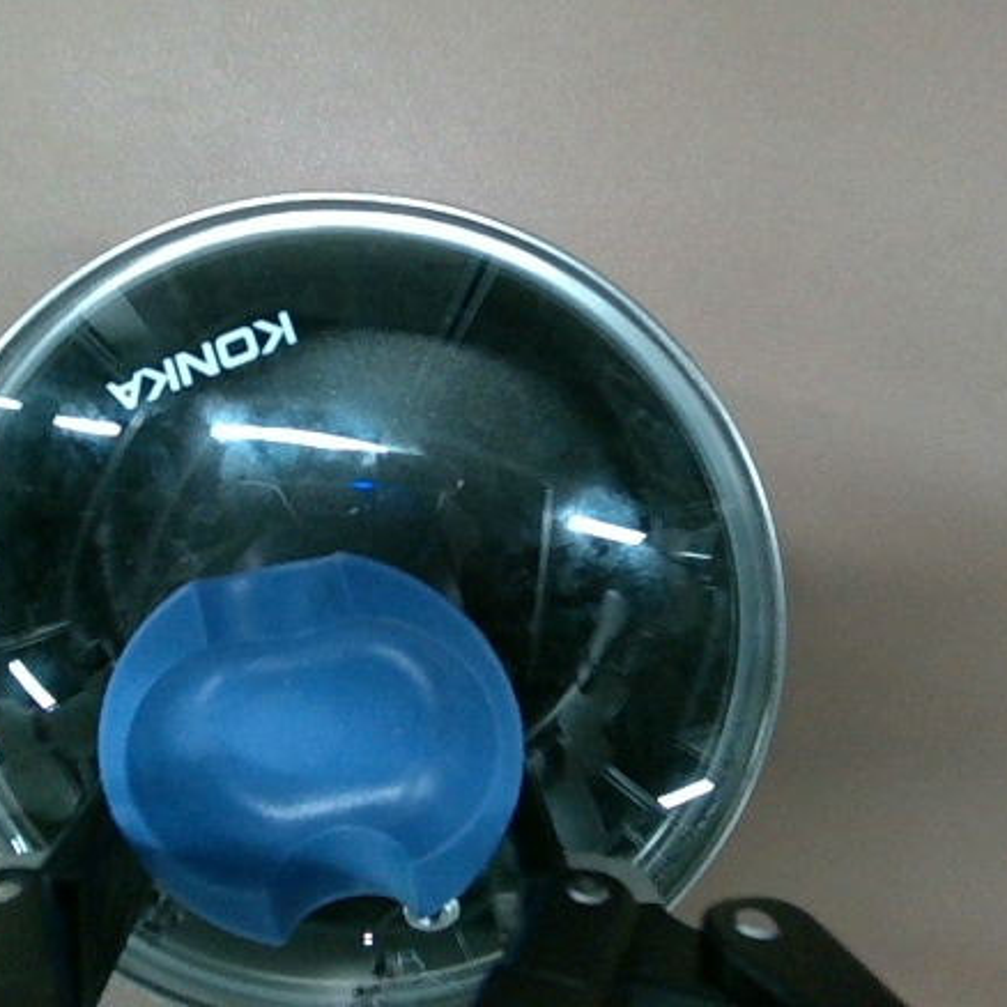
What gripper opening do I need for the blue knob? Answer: It's about 5.9 centimeters across.
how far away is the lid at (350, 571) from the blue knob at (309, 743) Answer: 2.5 centimeters or so.
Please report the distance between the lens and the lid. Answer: Around 13.2 centimeters.
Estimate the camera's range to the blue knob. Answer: Approximately 12.2 centimeters.
